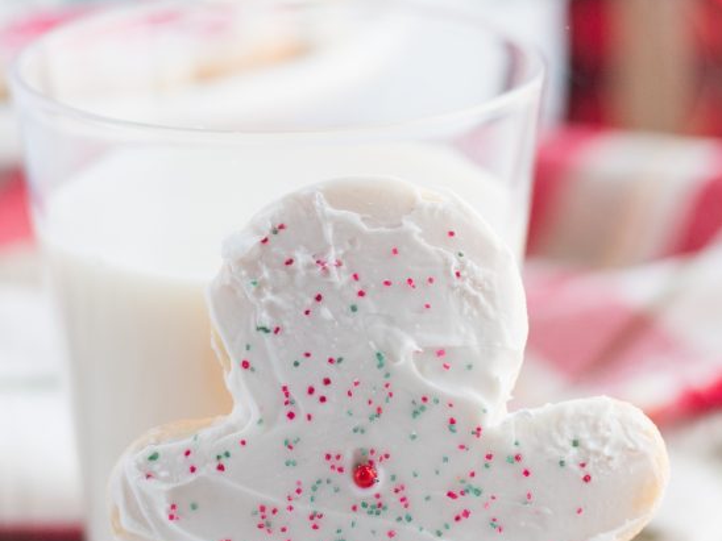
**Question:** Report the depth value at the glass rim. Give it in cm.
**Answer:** Its depth is about 39.2 cm.

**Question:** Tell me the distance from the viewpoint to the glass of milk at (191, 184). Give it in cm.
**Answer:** Roughly 41.8 cm.

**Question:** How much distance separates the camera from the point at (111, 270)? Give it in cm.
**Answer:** 41.3 cm from the camera.

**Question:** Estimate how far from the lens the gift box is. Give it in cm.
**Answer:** It's roughly 65.2 cm from the lens.

